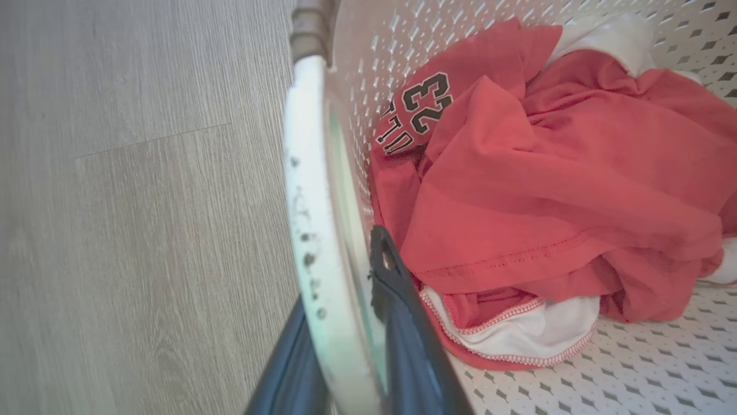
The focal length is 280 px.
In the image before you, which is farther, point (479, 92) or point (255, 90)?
point (255, 90)

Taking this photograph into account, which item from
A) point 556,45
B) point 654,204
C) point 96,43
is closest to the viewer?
point 654,204

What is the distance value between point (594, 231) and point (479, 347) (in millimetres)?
90

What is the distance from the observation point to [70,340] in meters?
0.294

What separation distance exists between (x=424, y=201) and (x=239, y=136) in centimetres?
24.9

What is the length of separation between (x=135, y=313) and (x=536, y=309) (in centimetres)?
38.0

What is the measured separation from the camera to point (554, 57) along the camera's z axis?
0.187 m

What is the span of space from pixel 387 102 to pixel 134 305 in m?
0.339

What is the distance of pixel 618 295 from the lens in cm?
17.5

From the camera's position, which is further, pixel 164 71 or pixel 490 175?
pixel 164 71

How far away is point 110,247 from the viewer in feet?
0.990

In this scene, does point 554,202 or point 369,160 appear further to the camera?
point 369,160

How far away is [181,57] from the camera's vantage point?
1.081 ft

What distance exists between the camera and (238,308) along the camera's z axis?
29.7 centimetres

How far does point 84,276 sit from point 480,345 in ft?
1.319

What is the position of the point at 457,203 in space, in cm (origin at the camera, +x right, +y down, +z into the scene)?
(5.0, 0.3, 15.5)

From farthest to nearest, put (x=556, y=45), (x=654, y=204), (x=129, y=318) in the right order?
1. (x=129, y=318)
2. (x=556, y=45)
3. (x=654, y=204)

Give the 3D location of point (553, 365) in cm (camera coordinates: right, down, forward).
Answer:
(11.5, 10.3, 16.8)

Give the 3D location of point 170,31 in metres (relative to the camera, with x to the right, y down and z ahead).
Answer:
(-0.238, -0.201, 0.332)

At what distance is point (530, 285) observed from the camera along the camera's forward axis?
157 millimetres

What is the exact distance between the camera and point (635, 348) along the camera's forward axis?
0.548 ft

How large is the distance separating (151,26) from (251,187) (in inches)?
9.44

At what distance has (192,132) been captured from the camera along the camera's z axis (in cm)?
31.8
